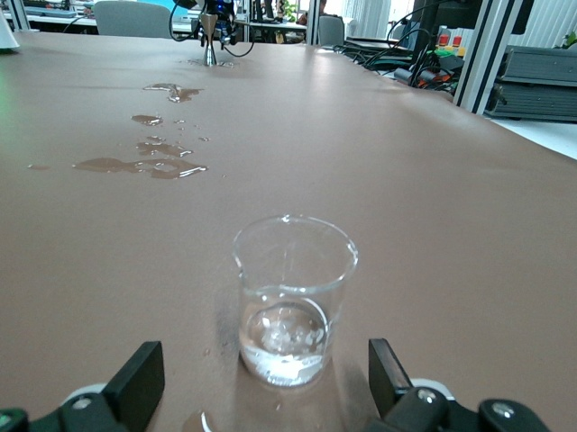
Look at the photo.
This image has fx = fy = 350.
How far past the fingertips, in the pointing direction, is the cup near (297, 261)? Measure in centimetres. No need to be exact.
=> 8
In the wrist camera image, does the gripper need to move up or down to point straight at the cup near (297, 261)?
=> up
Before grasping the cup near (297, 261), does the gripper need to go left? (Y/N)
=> N
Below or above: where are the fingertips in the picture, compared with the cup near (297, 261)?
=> below
